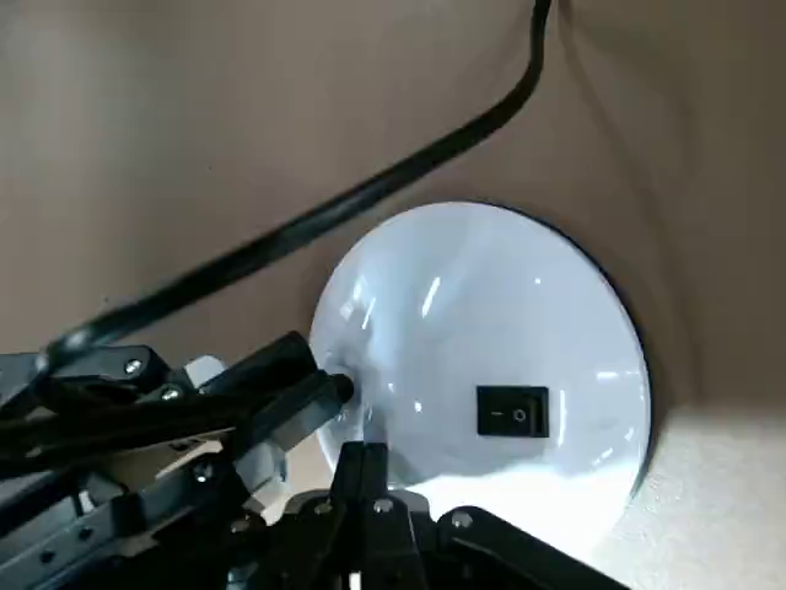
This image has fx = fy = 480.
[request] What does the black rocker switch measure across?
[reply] approximately 24 millimeters
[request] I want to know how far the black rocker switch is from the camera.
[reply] approximately 164 millimeters
